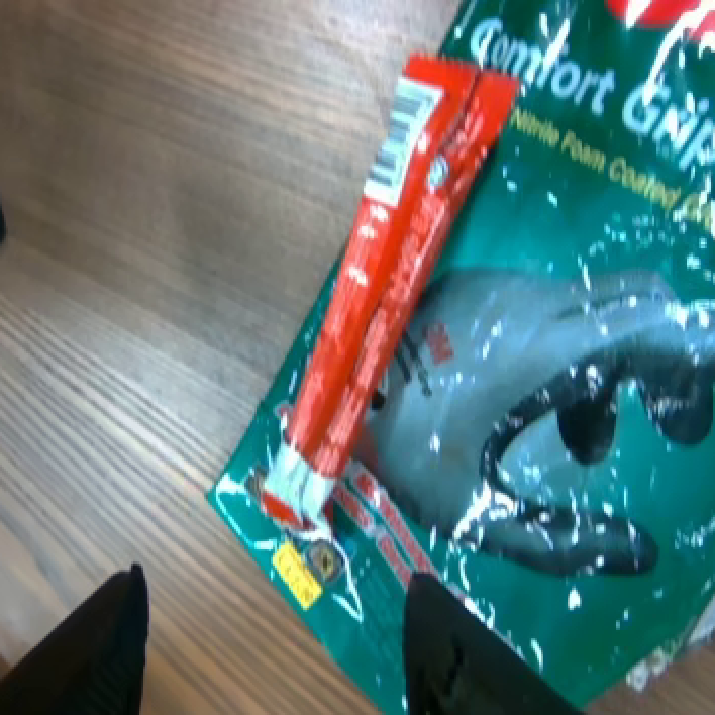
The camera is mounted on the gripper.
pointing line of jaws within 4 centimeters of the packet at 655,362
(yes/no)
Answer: No
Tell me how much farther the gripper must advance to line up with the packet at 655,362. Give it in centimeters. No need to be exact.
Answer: Counting only the direction the gripper points, the packet at 655,362 is ahead of the jaw tips by 6 centimeters.
